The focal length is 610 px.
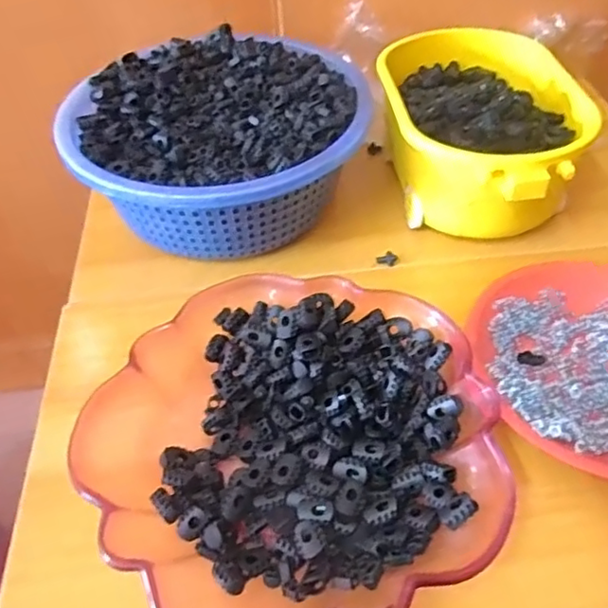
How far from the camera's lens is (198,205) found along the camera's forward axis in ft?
1.56

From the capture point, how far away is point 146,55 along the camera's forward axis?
61.4cm

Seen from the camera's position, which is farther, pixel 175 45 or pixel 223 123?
pixel 175 45

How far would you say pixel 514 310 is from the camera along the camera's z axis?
474 millimetres

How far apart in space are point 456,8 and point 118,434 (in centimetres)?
65.6

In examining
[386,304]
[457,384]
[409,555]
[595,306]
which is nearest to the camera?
[409,555]

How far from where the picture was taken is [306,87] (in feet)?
1.80

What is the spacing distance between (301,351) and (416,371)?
0.260 feet

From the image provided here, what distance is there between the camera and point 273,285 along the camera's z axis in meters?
0.45

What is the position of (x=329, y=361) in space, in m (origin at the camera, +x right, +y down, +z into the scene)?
(0.017, 0.039, 0.416)

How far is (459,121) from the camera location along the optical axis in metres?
0.53

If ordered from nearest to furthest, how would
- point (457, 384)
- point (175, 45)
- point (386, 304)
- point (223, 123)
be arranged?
point (457, 384), point (386, 304), point (223, 123), point (175, 45)

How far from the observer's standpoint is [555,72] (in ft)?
1.86

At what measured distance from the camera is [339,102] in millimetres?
526

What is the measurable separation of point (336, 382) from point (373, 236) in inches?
7.66

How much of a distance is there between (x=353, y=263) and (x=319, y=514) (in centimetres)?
24.7

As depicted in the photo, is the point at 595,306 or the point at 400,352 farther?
the point at 595,306

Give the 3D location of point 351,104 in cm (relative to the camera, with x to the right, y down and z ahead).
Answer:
(4.1, -17.2, 52.2)

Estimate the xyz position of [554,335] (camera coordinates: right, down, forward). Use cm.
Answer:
(19.3, 2.4, 46.6)

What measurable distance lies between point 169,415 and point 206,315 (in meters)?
0.08

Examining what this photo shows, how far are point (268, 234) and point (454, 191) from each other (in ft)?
0.52

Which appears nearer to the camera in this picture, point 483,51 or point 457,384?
point 457,384

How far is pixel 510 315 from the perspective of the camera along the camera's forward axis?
47.3 cm
